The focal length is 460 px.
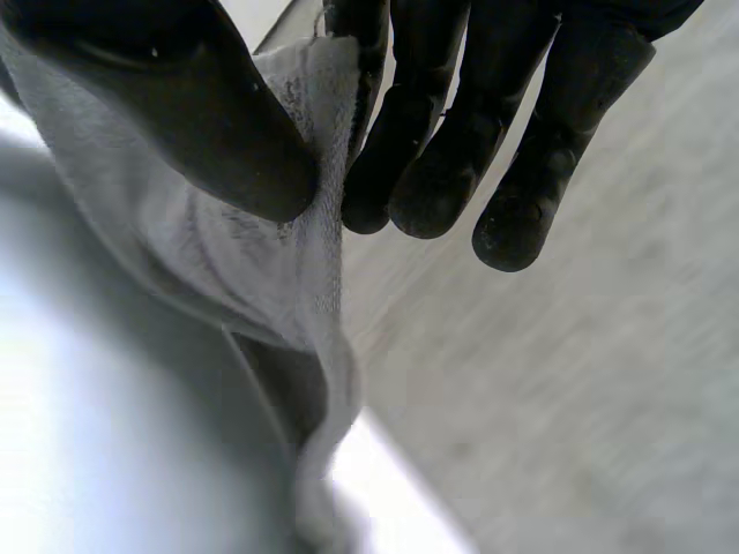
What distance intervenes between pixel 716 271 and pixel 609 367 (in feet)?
0.489

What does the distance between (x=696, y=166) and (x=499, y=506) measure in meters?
0.448

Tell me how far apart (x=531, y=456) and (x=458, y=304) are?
20.1cm

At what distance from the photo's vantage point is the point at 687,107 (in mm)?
523

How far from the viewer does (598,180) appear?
0.552 meters

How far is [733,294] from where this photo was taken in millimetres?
466

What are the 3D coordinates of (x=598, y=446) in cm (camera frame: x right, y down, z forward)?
(25.6, 19.0, 49.5)

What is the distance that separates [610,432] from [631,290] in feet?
0.522

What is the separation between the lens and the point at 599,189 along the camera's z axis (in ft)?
1.801

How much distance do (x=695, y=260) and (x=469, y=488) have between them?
1.197 ft

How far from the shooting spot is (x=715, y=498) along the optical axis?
1.445ft

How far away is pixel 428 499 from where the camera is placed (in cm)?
56.7

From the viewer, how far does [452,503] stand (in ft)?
1.816

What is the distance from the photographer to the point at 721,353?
461 mm

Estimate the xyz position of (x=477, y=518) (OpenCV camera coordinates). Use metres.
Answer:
(0.133, 0.292, 0.536)

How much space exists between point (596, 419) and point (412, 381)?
0.222m

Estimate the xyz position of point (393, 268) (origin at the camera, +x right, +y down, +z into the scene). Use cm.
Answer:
(4.0, -0.7, 66.0)

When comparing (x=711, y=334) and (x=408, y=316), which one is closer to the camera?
(x=711, y=334)

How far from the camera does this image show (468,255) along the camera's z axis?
2.007 feet
